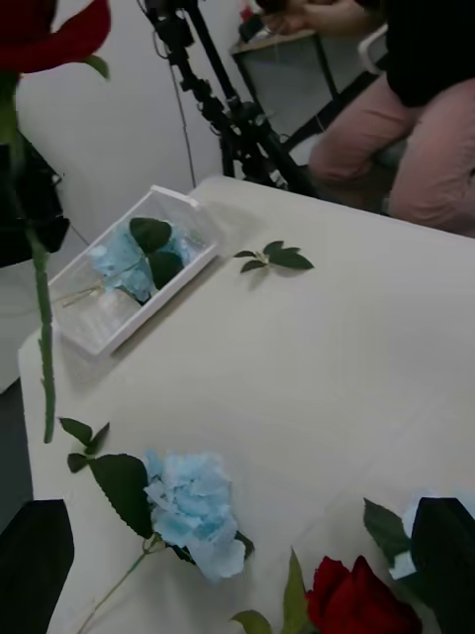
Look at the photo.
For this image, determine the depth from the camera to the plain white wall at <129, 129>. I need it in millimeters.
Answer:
~2172 millimeters
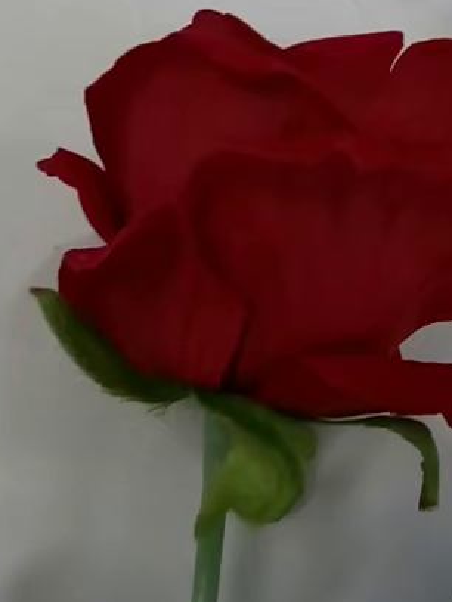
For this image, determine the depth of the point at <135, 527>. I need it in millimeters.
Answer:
~133 millimeters
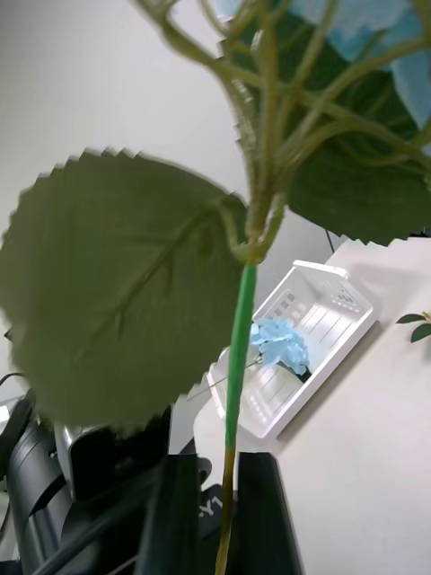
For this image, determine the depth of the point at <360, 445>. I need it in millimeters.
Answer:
~523 millimeters
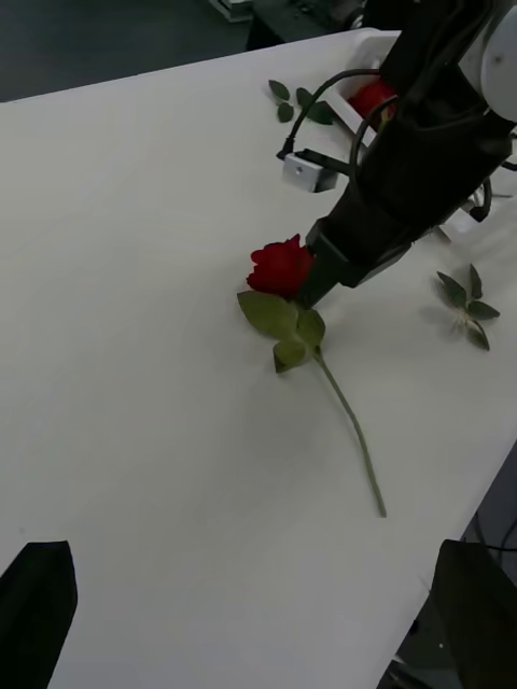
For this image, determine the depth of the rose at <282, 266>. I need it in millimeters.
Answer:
~432 millimeters
